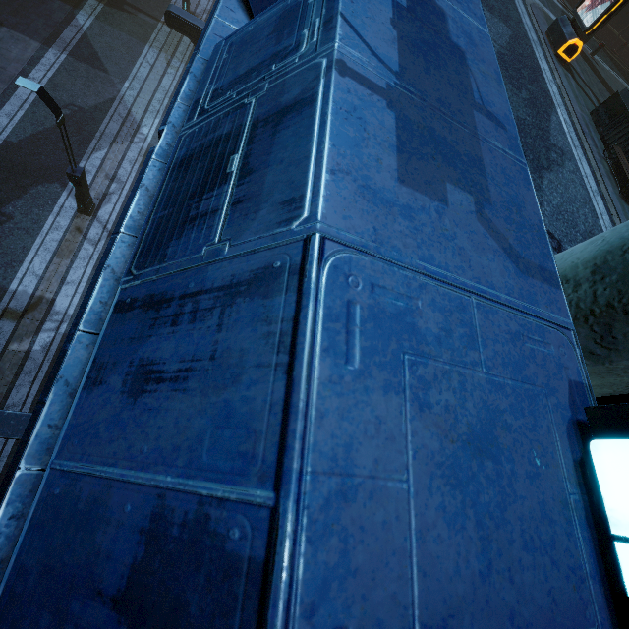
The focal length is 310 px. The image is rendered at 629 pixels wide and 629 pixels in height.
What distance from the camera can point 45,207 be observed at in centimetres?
1366

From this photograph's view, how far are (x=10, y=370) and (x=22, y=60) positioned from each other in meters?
15.6

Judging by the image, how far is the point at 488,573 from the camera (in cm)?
73

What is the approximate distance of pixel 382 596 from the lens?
2.02 feet

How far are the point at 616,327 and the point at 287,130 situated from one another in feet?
6.04

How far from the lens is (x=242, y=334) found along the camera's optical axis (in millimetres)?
851

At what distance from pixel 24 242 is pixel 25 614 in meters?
16.8

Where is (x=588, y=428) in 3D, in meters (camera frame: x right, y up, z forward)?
(0.96, -0.40, 1.10)

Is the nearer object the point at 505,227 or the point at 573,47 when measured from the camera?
the point at 505,227

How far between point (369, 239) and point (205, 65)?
2041 mm

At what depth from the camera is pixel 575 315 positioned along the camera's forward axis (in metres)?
1.73

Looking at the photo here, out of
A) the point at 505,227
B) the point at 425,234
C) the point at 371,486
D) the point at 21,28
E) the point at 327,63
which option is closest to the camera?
the point at 371,486

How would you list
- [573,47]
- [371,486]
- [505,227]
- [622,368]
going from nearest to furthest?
[371,486]
[505,227]
[622,368]
[573,47]

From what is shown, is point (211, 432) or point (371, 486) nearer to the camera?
point (371, 486)

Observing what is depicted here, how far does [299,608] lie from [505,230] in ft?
4.78

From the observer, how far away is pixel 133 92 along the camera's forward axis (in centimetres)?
1770

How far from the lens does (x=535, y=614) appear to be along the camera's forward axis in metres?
0.75

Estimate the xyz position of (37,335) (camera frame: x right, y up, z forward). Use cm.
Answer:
(-1055, -81, 1199)

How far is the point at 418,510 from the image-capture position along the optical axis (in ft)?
2.34

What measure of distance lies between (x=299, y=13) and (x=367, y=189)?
129cm

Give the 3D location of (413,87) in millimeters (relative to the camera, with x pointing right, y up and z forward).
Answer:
(455, 1044, 1449)

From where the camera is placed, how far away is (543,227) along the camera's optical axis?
5.00ft

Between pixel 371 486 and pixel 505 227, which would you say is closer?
pixel 371 486
